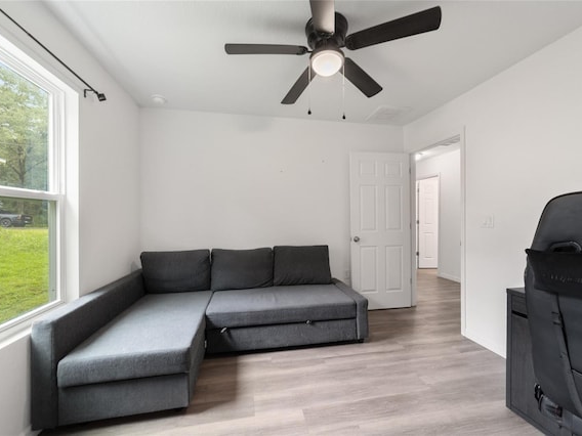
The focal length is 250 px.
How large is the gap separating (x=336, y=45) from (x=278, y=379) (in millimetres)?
2346

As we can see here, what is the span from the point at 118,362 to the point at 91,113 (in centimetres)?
188

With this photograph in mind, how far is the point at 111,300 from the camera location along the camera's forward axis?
6.77 feet

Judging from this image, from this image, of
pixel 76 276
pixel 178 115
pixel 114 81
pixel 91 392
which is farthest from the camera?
pixel 178 115

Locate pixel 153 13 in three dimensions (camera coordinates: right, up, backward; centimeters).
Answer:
(-85, 127, -160)

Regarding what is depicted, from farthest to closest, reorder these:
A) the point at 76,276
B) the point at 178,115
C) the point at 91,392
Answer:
the point at 178,115 > the point at 76,276 > the point at 91,392

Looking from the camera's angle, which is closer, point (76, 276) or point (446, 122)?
point (76, 276)

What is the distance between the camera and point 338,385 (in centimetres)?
185

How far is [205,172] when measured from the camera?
10.3ft

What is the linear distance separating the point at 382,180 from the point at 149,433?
10.8ft

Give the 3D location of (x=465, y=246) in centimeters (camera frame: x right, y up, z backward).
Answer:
(179, -29, -257)

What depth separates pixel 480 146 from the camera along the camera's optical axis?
241 centimetres

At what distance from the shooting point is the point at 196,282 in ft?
9.20

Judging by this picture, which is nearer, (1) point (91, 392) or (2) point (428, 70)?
(1) point (91, 392)

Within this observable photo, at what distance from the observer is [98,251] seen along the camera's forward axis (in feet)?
7.18

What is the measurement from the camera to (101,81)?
2203 millimetres

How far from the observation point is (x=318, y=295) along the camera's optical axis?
102 inches

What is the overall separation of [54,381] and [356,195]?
3137mm

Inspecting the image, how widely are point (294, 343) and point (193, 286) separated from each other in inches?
49.4

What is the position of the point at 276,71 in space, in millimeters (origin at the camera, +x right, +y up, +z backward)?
(-123, 1255, -2178)

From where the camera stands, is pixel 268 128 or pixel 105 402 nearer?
pixel 105 402

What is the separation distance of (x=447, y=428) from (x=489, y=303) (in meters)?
1.35

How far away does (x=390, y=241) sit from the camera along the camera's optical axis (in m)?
3.39
